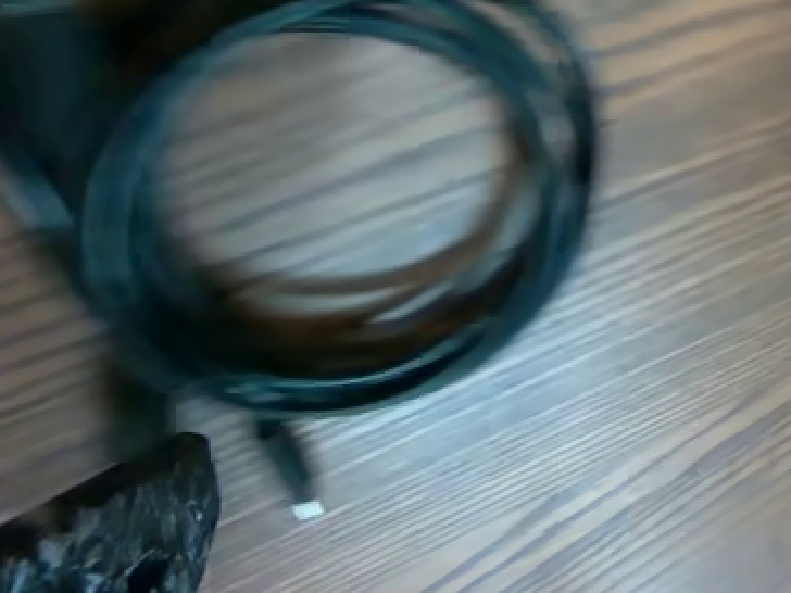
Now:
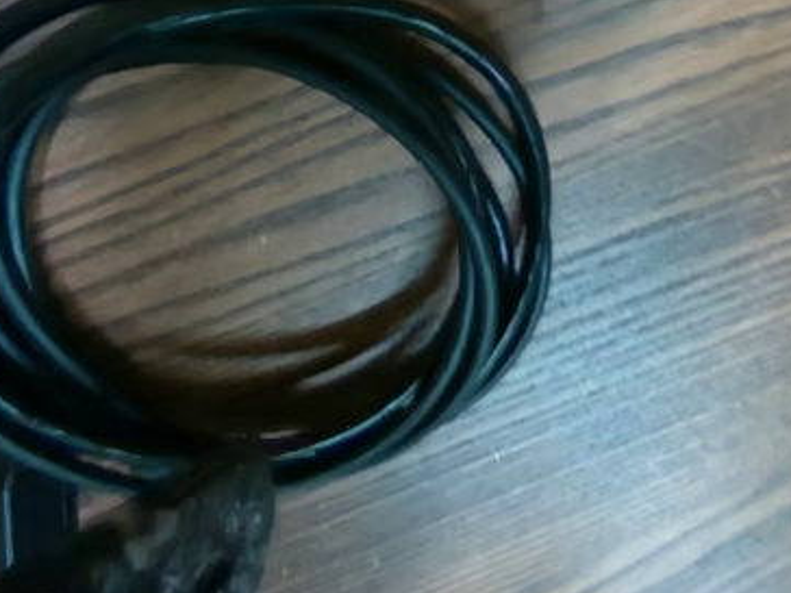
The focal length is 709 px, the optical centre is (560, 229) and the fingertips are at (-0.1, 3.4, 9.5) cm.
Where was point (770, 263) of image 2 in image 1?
[758, 209]
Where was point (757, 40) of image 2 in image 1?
[758, 25]
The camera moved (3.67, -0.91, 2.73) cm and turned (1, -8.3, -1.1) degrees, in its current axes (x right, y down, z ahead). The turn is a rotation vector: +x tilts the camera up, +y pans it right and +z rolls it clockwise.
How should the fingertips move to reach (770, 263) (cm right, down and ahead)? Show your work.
In image 1: (758, 209)
Lens distortion: small
Corrected for the turn = (758, 209) rotated by (-1, 8.3, 1.1) degrees = (874, 226)
Parallax in x = 874 - 770 = 104 px
Pixels from centre = 874 - 560 = 314 px
Depth = (focal length * move right - pixels from centre * move ahead) / parallax = (709 * 3.67 - 314 * 2.73) / 104 = (2602.03 - 857.22) / 104 = 1744.81 / 104 = 16.8 cm
Right of the camera = (x - centre x) * depth / focal length = (770 - 560) * 16.8 / 709 = 5.0 cm
Down from the camera = (y - centre y) * depth / focal length = (263 - 229) * 16.8 / 709 = 0.8 cm
Offset = (right, down, depth) - fingertips = (5.0, 0.8, 16.8) - (-0.1, 3.4, 9.5) = (5.1, -2.6, 7.3) cm
Between the fingers? no
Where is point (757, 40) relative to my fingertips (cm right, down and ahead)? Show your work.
In image 1: (758, 25)
Lens distortion: small
Corrected for the turn = (758, 25) rotated by (-1, 8.3, 1.1) degrees = (877, 33)
Parallax in x = 877 - 757 = 120 px
Pixels from centre = 877 - 560 = 317 px
Depth = (focal length * move right - pixels from centre * move ahead) / parallax = (709 * 3.67 - 317 * 2.73) / 120 = (2602.03 - 865.41) / 120 = 1736.62 / 120 = 14.5 cm
Right of the camera = (x - centre x) * depth / focal length = (757 - 560) * 14.5 / 709 = 4.0 cm
Down from the camera = (y - centre y) * depth / focal length = (40 - 229) * 14.5 / 709 = -3.9 cm
Offset = (right, down, depth) - fingertips = (4.0, -3.9, 14.5) - (-0.1, 3.4, 9.5) = (4.1, -7.3, 5.0) cm
Between the fingers? no
